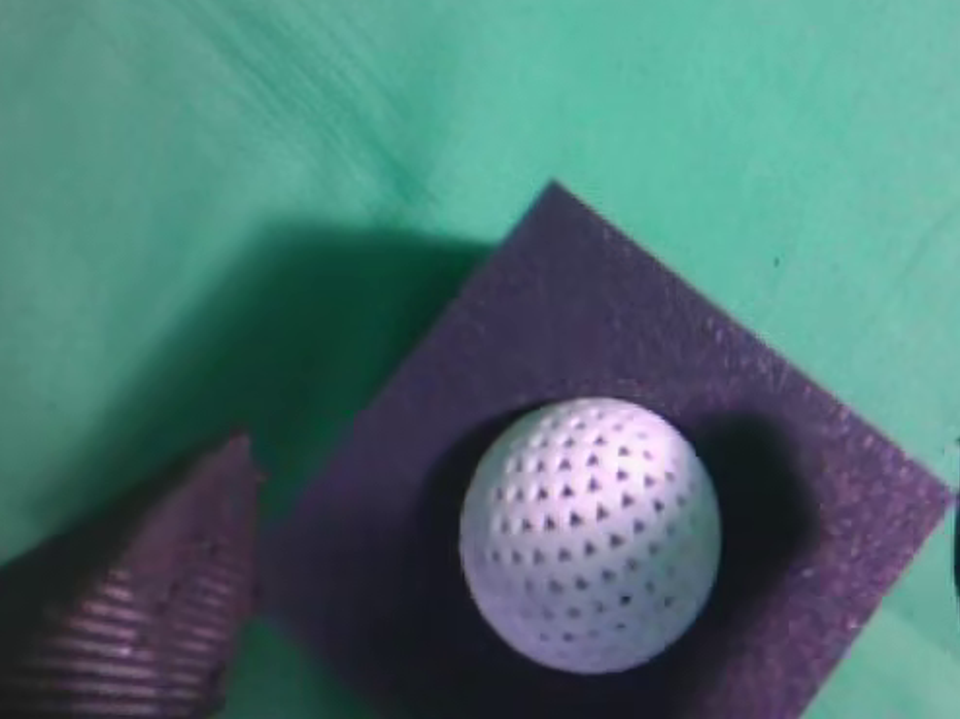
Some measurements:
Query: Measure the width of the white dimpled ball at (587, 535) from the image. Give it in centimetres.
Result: Approx. 4.0 centimetres.
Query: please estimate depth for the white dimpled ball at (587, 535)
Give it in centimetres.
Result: Approx. 13.9 centimetres.
